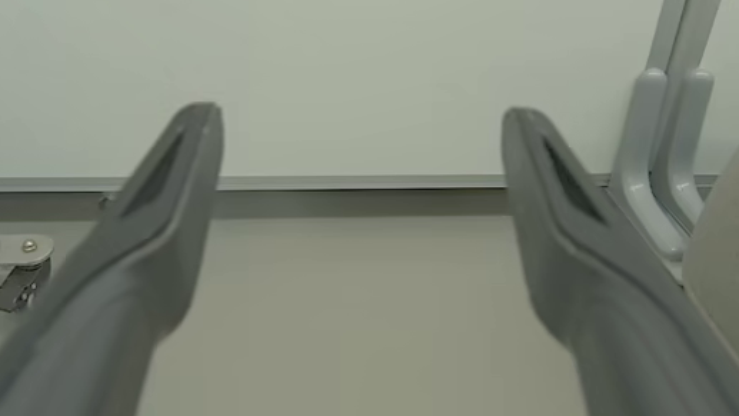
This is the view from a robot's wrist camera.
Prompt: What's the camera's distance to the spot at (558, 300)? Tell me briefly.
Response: Along the camera's viewing axis, the spot at (558, 300) is 0.086 m out.

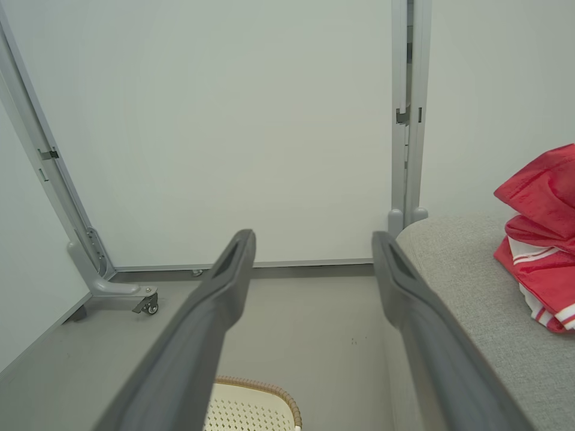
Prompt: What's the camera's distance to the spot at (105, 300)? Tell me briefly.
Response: Along the camera's viewing axis, the spot at (105, 300) is 0.975 m out.

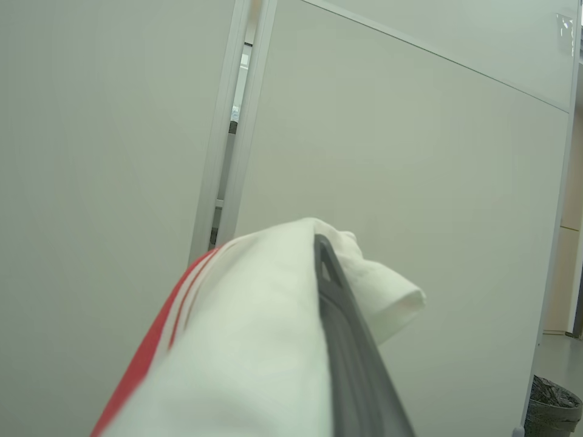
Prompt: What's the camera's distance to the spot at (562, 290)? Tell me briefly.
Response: Along the camera's viewing axis, the spot at (562, 290) is 3.044 m out.

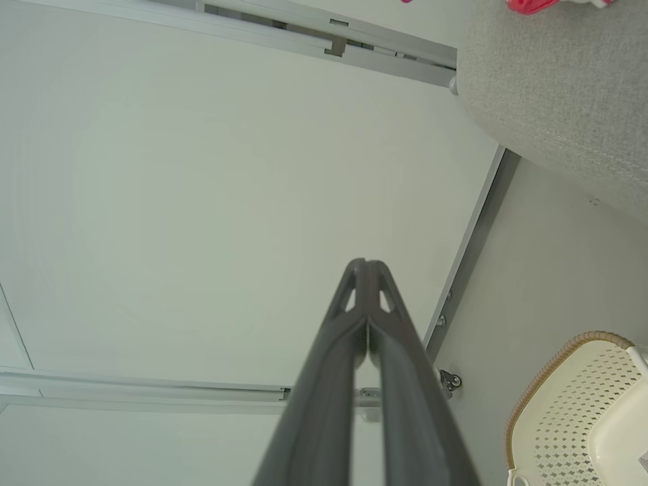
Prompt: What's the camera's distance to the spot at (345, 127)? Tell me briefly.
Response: Along the camera's viewing axis, the spot at (345, 127) is 0.720 m out.

